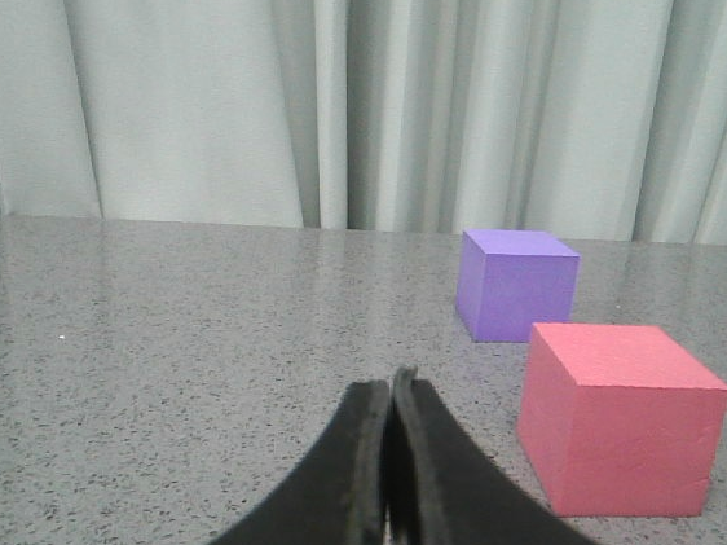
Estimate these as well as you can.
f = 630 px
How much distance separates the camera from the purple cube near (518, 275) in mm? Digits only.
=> 391
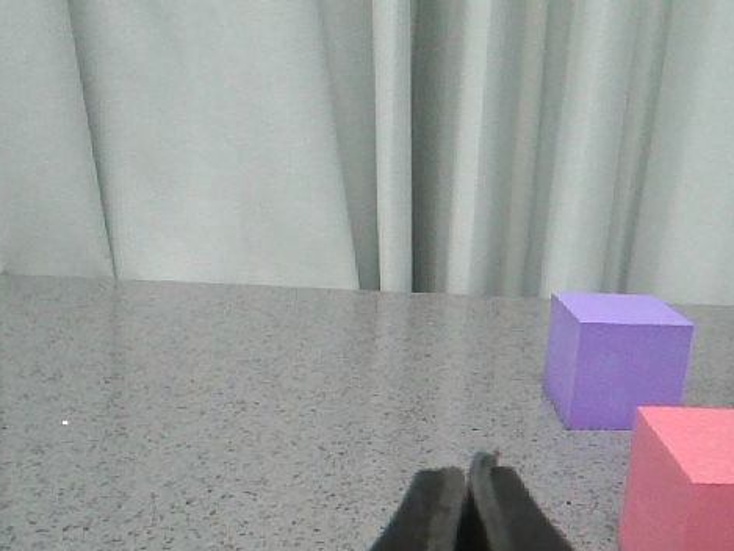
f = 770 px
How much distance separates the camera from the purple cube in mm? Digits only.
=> 391
